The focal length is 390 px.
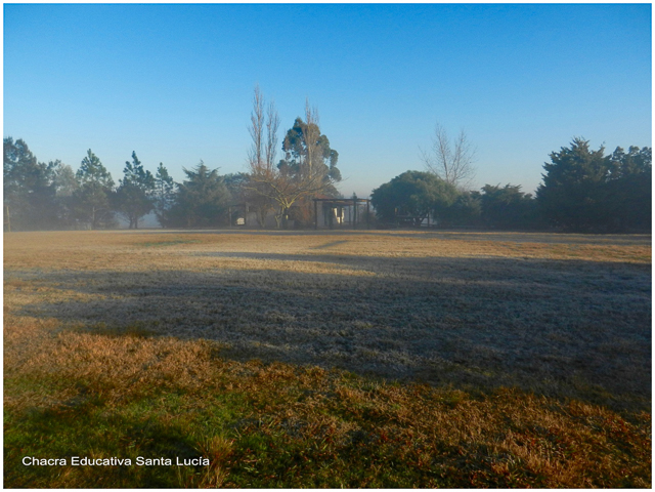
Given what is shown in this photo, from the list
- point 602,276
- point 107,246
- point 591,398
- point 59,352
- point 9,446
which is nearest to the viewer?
point 9,446

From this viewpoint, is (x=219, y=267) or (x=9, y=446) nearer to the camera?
(x=9, y=446)

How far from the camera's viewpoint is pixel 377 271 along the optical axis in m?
6.76

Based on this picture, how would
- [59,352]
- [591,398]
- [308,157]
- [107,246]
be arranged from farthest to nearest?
[308,157] > [107,246] > [59,352] > [591,398]

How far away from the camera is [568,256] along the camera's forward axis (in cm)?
874

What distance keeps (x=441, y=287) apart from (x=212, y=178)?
113ft

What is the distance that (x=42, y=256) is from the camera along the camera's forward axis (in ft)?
29.7

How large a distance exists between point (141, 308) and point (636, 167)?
2491 cm

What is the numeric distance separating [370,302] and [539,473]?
2.90 metres

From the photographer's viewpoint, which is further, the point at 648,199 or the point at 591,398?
the point at 648,199

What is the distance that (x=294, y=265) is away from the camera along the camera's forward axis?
7512mm

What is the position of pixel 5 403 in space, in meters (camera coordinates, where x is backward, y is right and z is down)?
(-2.11, -1.72, 0.84)

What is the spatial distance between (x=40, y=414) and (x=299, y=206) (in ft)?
90.8

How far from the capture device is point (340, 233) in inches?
843

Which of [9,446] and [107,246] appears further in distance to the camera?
[107,246]

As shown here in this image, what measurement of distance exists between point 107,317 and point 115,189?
120 ft

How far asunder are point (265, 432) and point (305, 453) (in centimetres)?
24

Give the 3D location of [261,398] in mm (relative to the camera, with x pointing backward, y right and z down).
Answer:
(-2145, -359, 827)

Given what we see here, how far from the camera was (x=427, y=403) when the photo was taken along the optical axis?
208 centimetres

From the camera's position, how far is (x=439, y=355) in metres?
2.78

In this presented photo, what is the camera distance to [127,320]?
371 centimetres

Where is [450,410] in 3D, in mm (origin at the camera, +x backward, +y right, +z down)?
(-1993, 624, 831)

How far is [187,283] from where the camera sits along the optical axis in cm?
561
